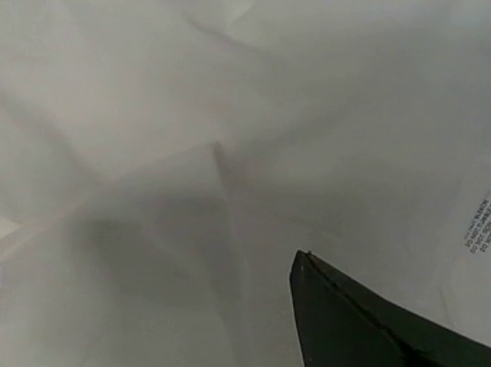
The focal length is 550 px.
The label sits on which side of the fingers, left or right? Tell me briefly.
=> Looks like right.
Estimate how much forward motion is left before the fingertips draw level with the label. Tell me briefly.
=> Something like 1.6 inches.
